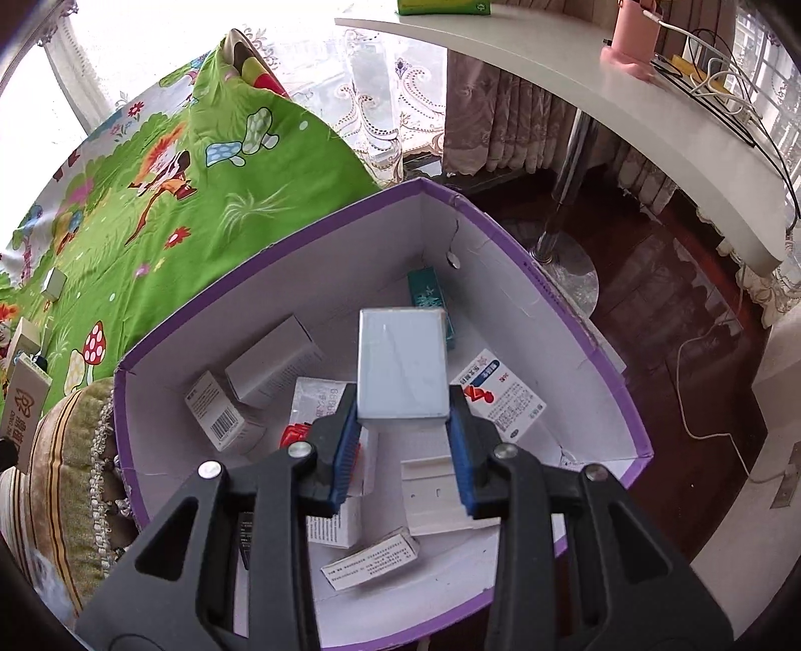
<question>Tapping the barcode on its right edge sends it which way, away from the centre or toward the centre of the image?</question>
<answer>away from the centre</answer>
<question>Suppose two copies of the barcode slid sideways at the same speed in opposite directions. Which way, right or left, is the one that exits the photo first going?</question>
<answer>left</answer>
